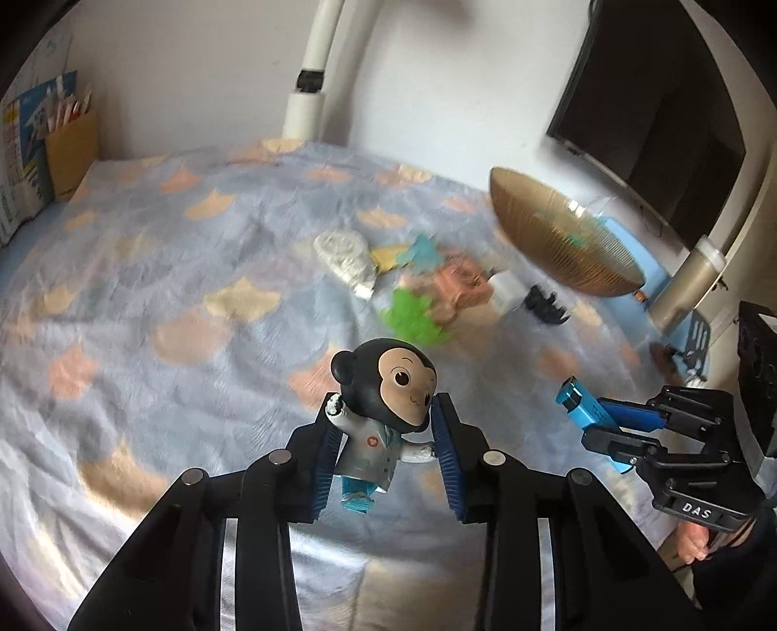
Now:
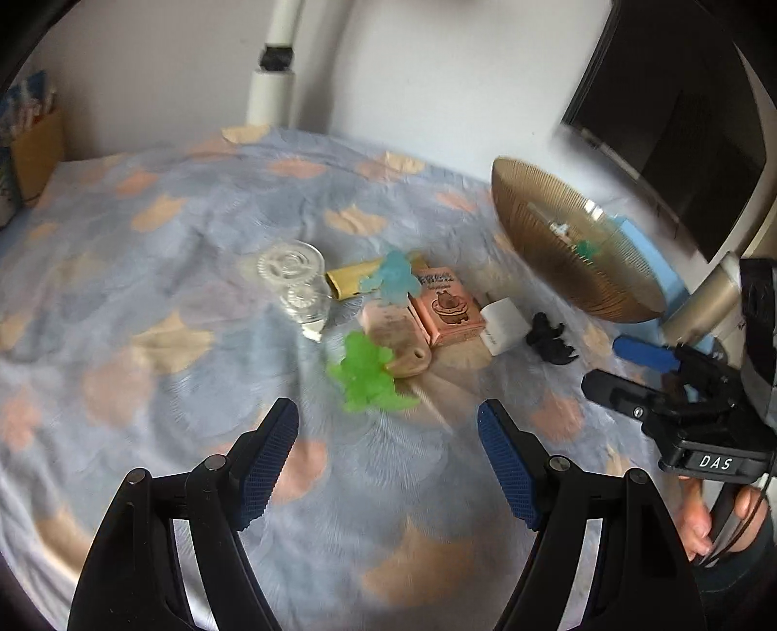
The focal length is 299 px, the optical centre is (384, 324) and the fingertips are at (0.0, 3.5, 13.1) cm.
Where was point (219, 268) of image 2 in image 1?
[277, 248]
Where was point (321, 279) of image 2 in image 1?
[366, 255]
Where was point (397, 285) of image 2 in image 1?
[426, 258]
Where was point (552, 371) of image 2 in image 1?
[549, 329]
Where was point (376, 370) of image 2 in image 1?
[417, 316]
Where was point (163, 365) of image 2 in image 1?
[238, 315]
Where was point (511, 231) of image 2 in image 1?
[507, 228]
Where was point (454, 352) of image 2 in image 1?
[471, 312]
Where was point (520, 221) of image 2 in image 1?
[514, 219]
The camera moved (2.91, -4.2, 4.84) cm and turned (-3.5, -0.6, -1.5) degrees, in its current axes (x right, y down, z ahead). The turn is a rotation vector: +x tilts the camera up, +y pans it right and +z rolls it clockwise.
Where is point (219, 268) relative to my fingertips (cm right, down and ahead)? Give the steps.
In image 1: (277, 248)
Lens distortion: too large to triangulate
Depth by eye ≈ 18.1 cm
Right of the camera ≈ -11.4 cm
Down from the camera ≈ -3.8 cm
From the fingertips = (right, down, depth) - fingertips = (-11.4, -3.8, 18.1) - (0.0, 3.5, 13.1) = (-11.4, -7.3, 5.0) cm
Between the fingers? no
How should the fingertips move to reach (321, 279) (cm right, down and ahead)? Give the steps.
In image 1: (366, 255)
Lens distortion: small
With the camera's turn undone = (366, 255) rotated by (3.5, 0.6, 1.5) degrees = (371, 235)
Disparity in x = 371 - 321 = 50 px
Pixels from centre = 371 - 384 = -13 px
Depth = (focal length · move right - pixels from centre · move ahead) / disparity = (299 · 2.91 - (-13) · 4.84) / 50 = (870.09 - (-62.92)) / 50 = 933.01 / 50 = 18.7 cm
Right of the camera = (x - centre x) · depth / focal length = (321 - 384) · 18.7 / 299 = -3.9 cm
Down from the camera = (y - centre y) · depth / focal length = (279 - 324) · 18.7 / 299 = -2.8 cm
From the fingertips = (right, down, depth) - fingertips = (-3.9, -2.8, 18.7) - (0.0, 3.5, 13.1) = (-3.9, -6.3, 5.6) cm
Between the fingers? no
